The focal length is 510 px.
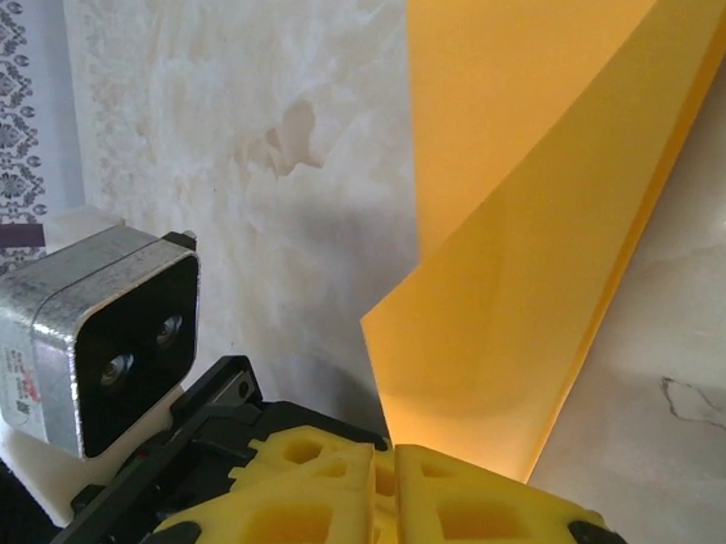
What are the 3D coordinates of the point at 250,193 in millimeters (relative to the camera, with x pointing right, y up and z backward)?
(-52, 36, -237)

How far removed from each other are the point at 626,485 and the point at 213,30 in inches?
10.05

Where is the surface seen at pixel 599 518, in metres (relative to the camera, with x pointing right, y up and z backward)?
(0.031, -0.032, -0.064)

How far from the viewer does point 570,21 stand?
105mm

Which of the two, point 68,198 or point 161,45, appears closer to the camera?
point 161,45

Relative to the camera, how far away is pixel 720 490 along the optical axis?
0.089 metres

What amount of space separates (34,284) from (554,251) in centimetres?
10.7

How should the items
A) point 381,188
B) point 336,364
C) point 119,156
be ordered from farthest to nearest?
point 119,156, point 336,364, point 381,188

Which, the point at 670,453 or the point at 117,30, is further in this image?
the point at 117,30

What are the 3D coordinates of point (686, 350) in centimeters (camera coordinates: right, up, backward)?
(6.0, -1.5, -9.1)

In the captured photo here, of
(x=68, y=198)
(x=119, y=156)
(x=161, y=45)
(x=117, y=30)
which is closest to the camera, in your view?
(x=161, y=45)

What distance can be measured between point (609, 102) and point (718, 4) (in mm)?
21

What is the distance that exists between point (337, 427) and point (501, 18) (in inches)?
4.72

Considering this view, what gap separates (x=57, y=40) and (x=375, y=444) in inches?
27.71

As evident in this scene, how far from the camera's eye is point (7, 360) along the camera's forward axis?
0.106 m

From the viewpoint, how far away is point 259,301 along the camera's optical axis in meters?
0.242

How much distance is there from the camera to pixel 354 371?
0.182m

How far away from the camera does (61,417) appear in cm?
10.8

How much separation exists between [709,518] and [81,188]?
0.733m

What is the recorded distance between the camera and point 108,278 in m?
0.110

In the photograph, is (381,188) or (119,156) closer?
(381,188)

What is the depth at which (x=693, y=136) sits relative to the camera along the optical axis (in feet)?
0.284

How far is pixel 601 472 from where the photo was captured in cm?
10.8
